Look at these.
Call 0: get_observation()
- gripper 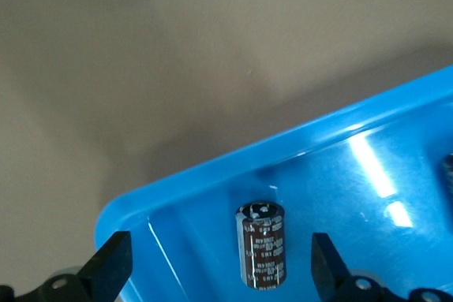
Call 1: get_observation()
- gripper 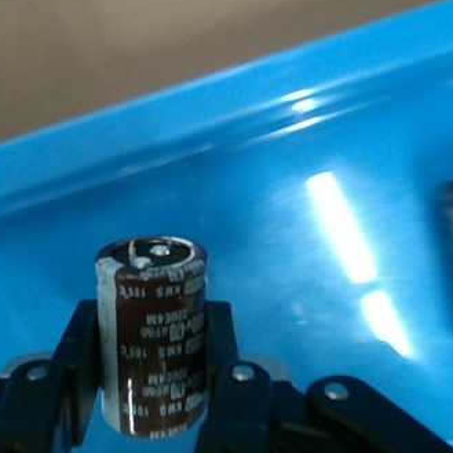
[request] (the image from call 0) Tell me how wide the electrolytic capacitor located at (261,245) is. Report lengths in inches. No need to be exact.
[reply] 1
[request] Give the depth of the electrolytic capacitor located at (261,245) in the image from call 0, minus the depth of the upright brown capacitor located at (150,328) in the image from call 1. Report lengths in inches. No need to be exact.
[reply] 2
